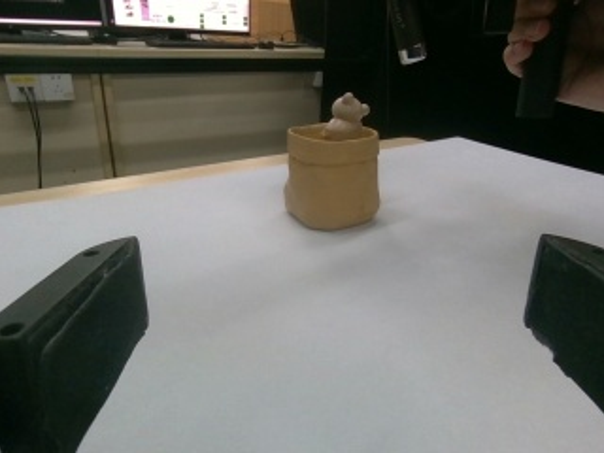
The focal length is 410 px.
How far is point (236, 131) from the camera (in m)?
1.685
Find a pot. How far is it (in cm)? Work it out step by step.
Pixel: (331, 178)
Opposite edges: (289, 176), (376, 176)
Apparent size = 376 − 289 = 87 px
Real size ≈ 7.3 cm
Distance = focal length × real size / apparent size = 410 × 7.3 / 87 = 34.4 cm
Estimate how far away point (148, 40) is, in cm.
155.8
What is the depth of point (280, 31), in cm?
208.7
